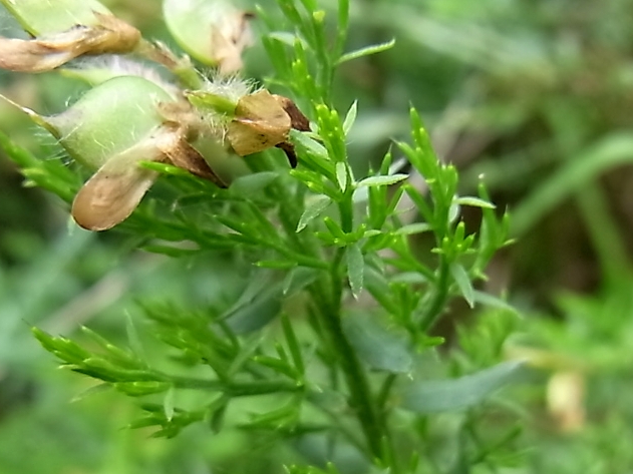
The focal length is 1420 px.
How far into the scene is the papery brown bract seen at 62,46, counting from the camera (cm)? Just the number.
10.0

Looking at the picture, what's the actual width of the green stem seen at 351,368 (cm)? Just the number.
0.2

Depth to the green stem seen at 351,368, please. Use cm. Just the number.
11.6

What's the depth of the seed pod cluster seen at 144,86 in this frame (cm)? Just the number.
10.0

